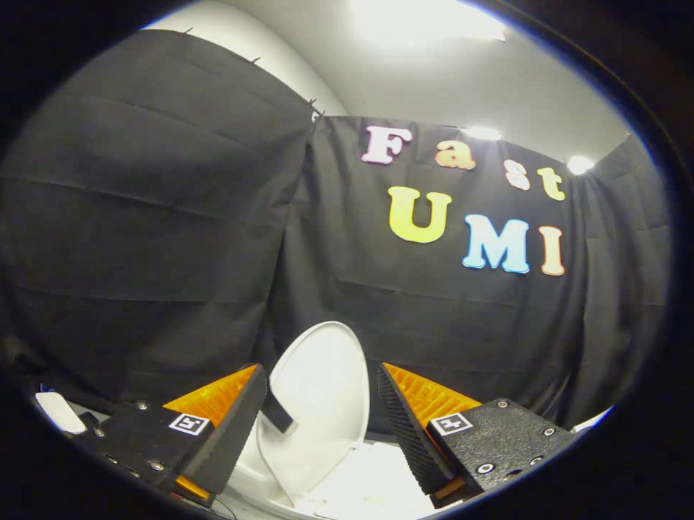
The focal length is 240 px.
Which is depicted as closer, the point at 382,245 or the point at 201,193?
the point at 201,193

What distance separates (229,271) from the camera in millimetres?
892

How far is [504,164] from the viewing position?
3.639ft

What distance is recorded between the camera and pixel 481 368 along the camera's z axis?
35.54 inches

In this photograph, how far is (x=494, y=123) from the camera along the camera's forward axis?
1995 millimetres

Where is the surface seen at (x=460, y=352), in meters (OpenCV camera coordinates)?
(0.548, 0.493, 0.949)

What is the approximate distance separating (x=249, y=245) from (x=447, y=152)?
1258 millimetres

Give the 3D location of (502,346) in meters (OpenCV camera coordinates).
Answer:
(0.779, 0.471, 0.908)

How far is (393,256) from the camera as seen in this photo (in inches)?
44.16

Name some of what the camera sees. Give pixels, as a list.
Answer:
- white toilet lid (322, 390)

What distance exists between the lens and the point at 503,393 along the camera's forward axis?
0.835m

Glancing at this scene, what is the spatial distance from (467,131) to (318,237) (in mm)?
1281

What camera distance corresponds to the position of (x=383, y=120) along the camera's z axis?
1299 millimetres

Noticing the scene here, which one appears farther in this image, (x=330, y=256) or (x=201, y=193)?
(x=330, y=256)

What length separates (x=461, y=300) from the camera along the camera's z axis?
3.329 feet

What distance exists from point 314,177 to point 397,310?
899 millimetres

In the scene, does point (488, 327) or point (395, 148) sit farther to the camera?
point (395, 148)

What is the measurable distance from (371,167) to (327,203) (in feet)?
1.197
